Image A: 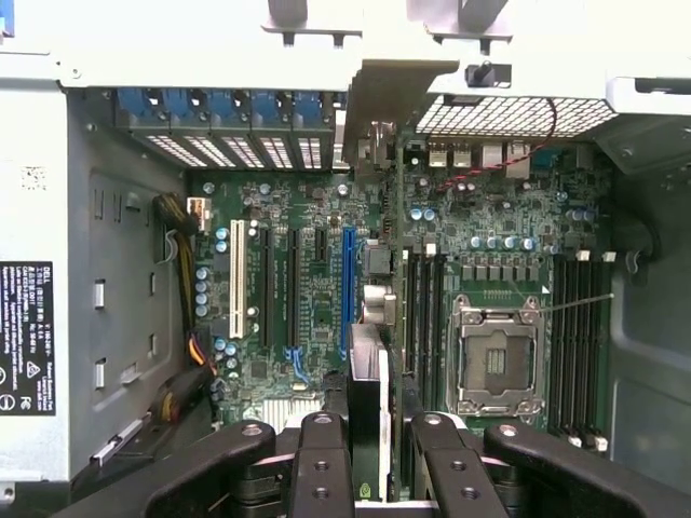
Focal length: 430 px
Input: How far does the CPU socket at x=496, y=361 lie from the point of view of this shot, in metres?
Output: Roughly 0.33m.
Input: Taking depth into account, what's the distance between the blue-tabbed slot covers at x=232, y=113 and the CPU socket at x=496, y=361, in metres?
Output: Roughly 0.26m.
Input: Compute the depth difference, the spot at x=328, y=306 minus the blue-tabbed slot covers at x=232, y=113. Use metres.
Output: Roughly 0.12m.
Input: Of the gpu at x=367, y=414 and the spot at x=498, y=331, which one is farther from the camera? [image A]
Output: The spot at x=498, y=331.
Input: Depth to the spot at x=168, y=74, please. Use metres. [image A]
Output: Roughly 0.17m.
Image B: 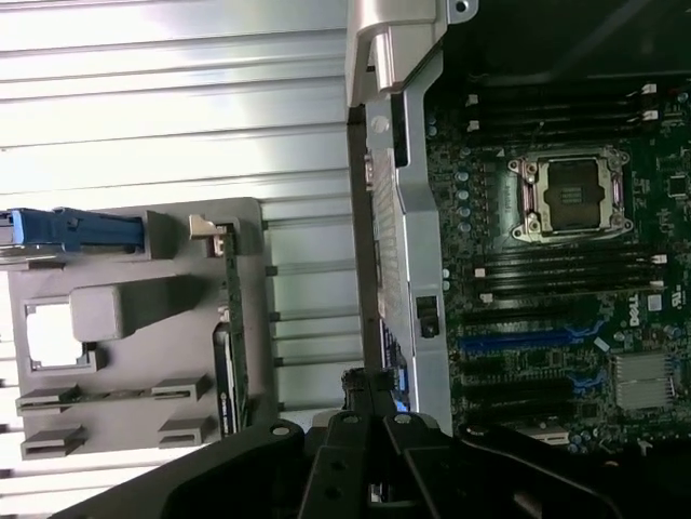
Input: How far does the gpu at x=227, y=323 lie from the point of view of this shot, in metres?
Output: Roughly 0.30m.
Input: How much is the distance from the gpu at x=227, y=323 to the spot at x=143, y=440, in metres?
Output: Roughly 0.16m.
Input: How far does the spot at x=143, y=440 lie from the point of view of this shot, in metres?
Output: Roughly 0.36m.
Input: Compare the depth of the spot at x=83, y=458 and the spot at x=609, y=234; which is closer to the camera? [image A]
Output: The spot at x=83, y=458.
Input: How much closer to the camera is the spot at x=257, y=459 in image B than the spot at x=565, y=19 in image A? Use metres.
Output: 0.25m.
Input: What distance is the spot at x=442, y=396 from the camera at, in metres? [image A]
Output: Roughly 0.33m.
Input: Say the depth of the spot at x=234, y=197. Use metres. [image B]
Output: Roughly 0.36m.
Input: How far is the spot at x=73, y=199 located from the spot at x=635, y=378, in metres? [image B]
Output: Roughly 0.50m.
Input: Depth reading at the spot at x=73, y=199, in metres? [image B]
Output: Roughly 0.37m.
